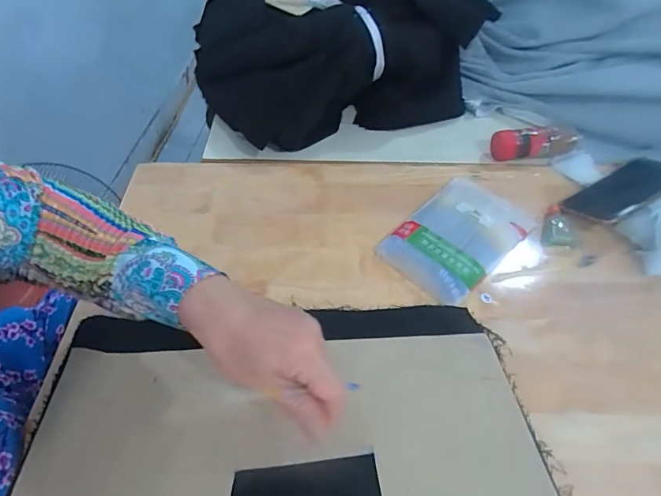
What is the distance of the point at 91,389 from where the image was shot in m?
0.377

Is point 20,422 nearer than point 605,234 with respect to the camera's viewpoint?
Yes

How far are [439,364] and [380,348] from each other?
5.4 cm

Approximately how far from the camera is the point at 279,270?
1.637ft

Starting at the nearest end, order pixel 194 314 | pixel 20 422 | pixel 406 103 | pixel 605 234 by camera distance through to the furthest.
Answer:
pixel 194 314, pixel 20 422, pixel 605 234, pixel 406 103

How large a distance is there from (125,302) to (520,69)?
2.174ft

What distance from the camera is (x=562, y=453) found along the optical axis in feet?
1.272

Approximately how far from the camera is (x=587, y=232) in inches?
21.26

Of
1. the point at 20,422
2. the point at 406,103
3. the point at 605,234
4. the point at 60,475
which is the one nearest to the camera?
the point at 60,475

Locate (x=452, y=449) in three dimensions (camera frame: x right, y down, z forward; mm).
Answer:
(99, 164, 364)

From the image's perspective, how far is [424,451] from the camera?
36.2 cm

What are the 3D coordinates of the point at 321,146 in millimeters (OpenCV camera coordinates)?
(-15, -149, 648)

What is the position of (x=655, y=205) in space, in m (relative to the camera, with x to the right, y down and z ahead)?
(0.369, -0.048, 0.519)

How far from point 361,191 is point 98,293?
35.4cm

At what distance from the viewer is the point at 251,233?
0.538m

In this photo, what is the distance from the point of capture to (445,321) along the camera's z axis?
445mm

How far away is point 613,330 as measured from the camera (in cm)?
46.1

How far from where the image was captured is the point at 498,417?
0.378 metres

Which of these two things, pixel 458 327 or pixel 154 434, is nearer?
pixel 154 434

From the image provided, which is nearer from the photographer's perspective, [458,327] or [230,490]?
[230,490]

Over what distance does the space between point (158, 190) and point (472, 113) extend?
19.17 inches

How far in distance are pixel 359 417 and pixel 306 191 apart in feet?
1.013

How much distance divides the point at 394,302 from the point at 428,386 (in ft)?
0.344
